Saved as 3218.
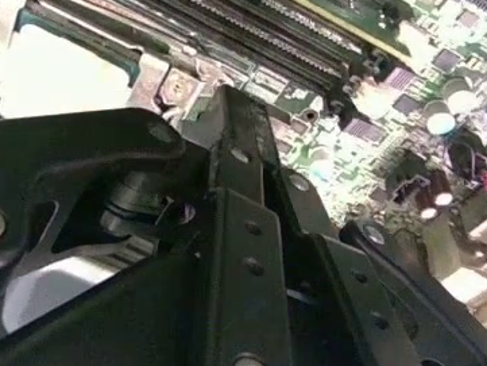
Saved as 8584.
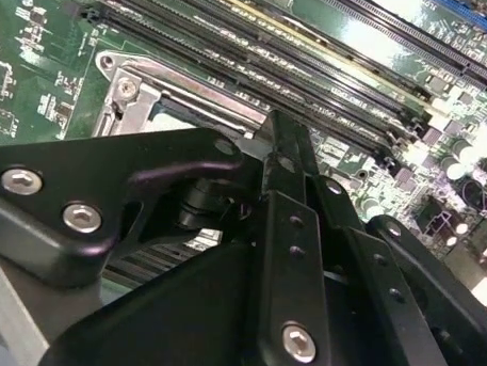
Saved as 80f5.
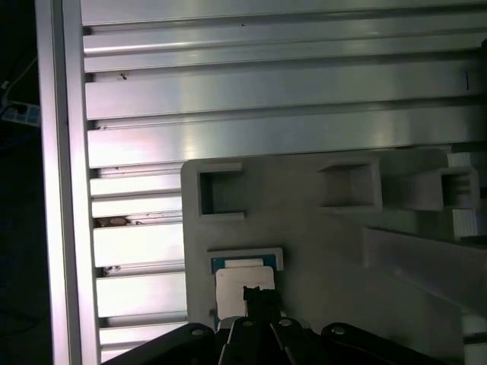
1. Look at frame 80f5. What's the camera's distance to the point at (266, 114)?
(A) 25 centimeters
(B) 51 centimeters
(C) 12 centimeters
(A)
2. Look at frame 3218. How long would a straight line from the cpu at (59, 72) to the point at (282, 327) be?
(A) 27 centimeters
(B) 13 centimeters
(B)
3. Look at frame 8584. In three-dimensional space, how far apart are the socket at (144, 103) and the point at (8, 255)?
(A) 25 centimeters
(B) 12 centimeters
(B)
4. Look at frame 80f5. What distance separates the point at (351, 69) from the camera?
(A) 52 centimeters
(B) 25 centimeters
(B)
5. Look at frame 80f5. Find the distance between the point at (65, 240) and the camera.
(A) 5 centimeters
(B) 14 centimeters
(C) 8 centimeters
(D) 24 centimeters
(D)
